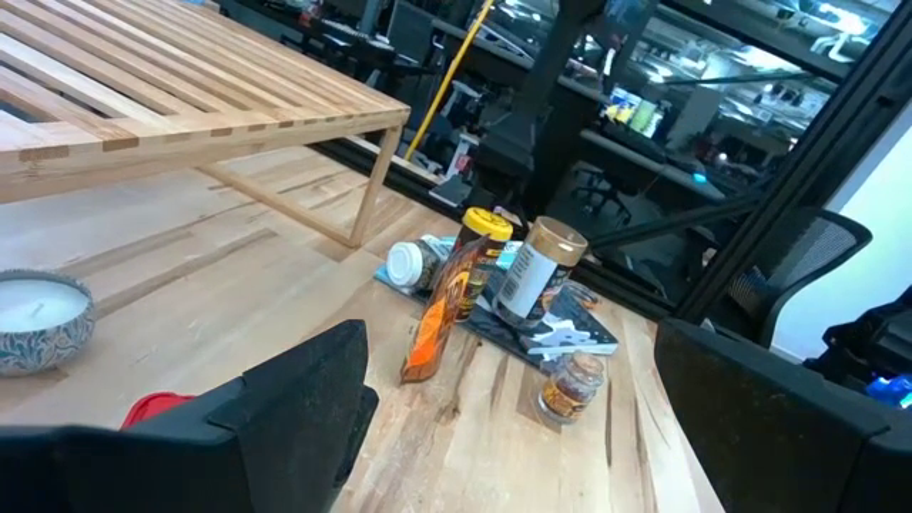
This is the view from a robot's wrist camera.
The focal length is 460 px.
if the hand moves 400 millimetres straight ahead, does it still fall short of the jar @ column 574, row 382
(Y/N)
N

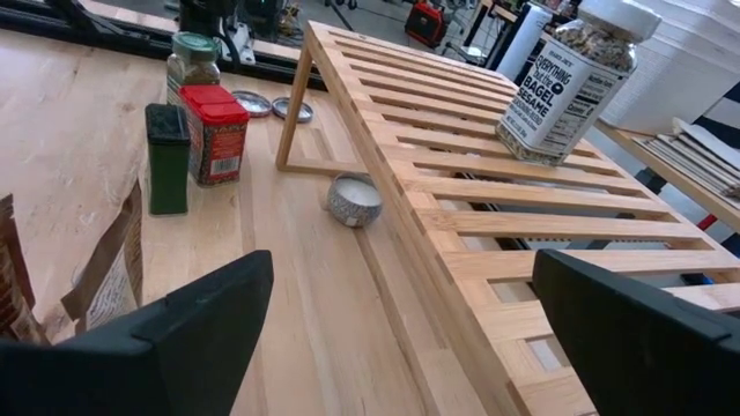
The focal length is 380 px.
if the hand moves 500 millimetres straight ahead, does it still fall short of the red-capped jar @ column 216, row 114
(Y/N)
N

